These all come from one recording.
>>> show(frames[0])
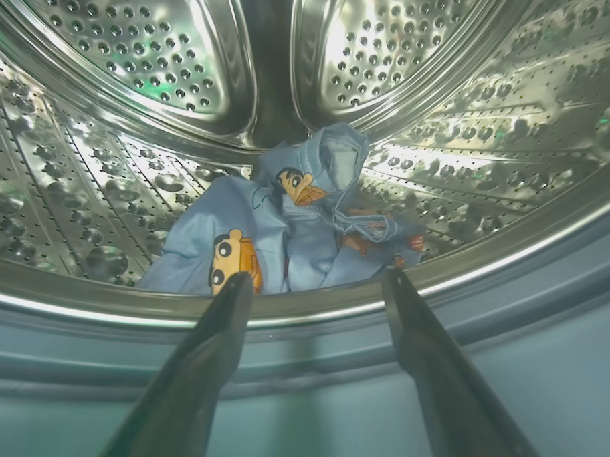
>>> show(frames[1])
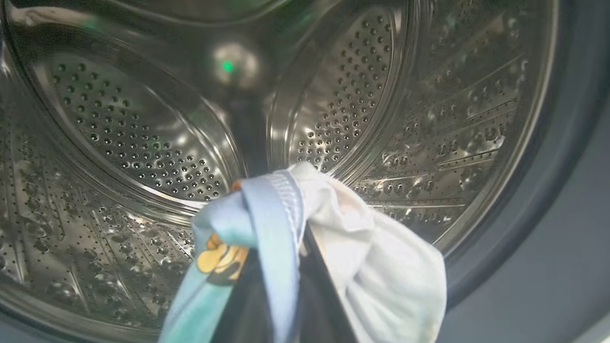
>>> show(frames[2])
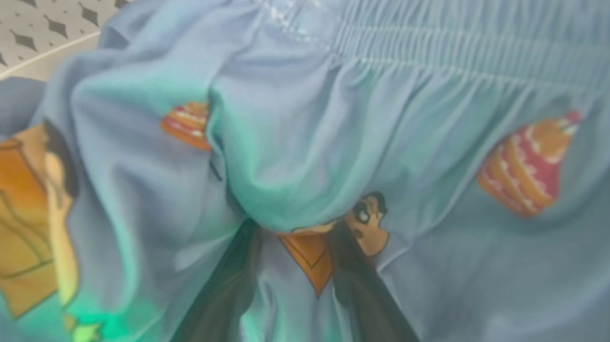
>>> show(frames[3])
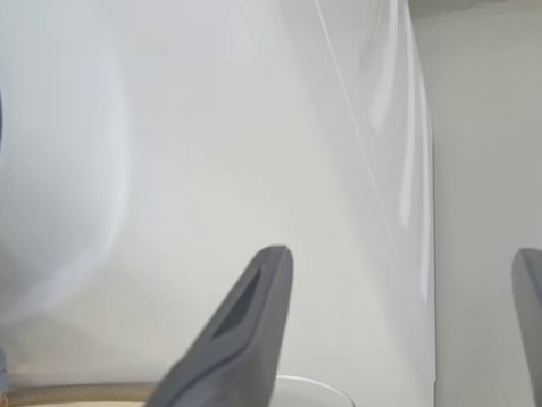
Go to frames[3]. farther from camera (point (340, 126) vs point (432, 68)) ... Point (432, 68).
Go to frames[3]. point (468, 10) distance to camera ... 967 millimeters.
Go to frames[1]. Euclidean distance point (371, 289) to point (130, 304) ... 293 millimeters.
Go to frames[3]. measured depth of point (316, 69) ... 248 millimeters.
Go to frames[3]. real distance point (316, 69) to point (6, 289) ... 270 millimeters.
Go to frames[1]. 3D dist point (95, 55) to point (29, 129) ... 115 millimeters.
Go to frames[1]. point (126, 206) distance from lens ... 388 millimeters.
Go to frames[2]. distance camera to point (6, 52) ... 101 millimeters.
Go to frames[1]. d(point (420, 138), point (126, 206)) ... 427 millimeters.
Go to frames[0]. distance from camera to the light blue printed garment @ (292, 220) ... 234 millimeters.
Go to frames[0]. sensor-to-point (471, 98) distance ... 320 millimeters.
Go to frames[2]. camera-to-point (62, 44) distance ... 110 millimeters.
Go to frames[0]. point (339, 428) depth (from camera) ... 115 millimeters.
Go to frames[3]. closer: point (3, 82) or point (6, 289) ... Point (3, 82).
